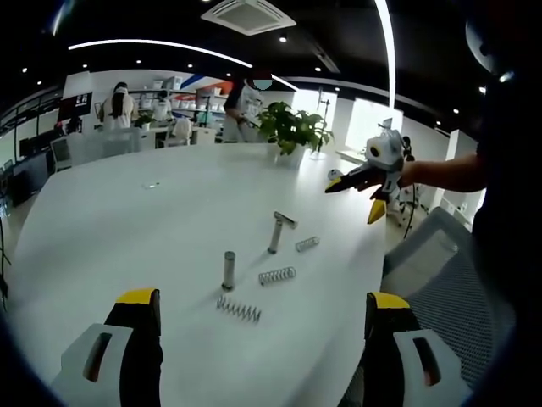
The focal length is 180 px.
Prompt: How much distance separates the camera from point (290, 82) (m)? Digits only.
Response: 4.496

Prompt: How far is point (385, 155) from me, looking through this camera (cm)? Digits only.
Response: 28.2

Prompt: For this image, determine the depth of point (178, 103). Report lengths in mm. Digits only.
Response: 3712

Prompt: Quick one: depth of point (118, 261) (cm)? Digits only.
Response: 19.3

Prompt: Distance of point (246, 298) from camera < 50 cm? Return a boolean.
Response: True

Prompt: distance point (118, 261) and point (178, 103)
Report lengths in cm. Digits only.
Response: 502.4

